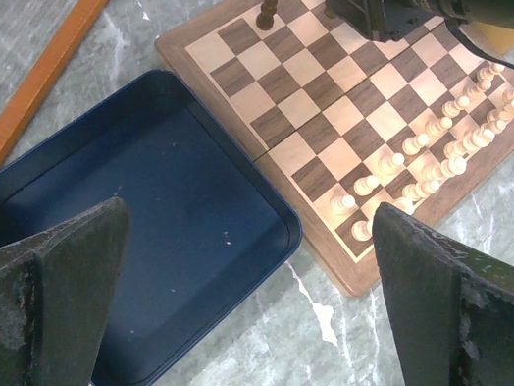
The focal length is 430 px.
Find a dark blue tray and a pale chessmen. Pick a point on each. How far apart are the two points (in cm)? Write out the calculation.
Dark blue tray: at (147, 151), depth ≈ 37.8 cm
Pale chessmen: at (413, 143), depth ≈ 38.8 cm
Difference across the image ≈ 24.1 cm
Depth difference = 38.8 - 37.8 = 1.0 cm
Total distance = √(difference across the image² + depth difference²) = √(24.1² + 1.0²) = 24.1 cm
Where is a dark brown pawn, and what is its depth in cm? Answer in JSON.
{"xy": [269, 6], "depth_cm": 37.5}
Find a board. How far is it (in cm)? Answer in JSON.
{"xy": [318, 94], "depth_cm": 39.5}
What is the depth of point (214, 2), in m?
0.433
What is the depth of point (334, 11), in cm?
38.0
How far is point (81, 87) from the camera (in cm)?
38.6
